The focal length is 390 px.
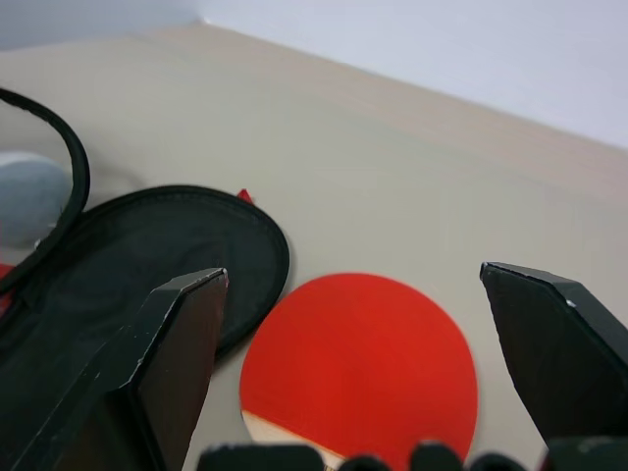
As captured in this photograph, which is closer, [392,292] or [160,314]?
[160,314]

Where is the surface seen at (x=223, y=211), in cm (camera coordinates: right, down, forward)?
(-7.3, -2.0, 33.0)

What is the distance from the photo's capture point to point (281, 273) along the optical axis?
0.928 feet

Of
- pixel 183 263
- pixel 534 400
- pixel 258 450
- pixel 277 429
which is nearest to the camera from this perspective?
pixel 258 450

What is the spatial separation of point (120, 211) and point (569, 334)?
325mm

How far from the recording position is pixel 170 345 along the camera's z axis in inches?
2.60

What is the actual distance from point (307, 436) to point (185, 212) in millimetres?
206

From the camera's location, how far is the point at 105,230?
304 mm

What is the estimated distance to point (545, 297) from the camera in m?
0.075

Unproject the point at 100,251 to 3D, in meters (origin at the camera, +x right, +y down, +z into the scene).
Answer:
(-0.155, 0.012, 0.288)

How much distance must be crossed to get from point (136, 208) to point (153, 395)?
294 millimetres

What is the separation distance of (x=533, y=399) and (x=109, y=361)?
0.079 metres

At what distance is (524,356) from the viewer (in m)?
0.081

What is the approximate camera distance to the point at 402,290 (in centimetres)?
26.5

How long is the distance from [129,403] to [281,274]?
226 millimetres

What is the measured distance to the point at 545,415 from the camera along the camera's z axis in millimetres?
74

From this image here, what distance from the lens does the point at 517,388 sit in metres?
0.084

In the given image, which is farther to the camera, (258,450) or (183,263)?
(183,263)

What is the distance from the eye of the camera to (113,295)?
0.262 meters

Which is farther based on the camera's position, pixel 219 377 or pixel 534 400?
pixel 219 377

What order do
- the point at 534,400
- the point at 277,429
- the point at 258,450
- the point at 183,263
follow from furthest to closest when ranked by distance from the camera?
the point at 183,263 > the point at 277,429 > the point at 534,400 > the point at 258,450

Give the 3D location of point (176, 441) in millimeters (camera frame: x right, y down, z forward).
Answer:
(-23, 36, 68)

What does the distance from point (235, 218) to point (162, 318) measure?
0.261 meters
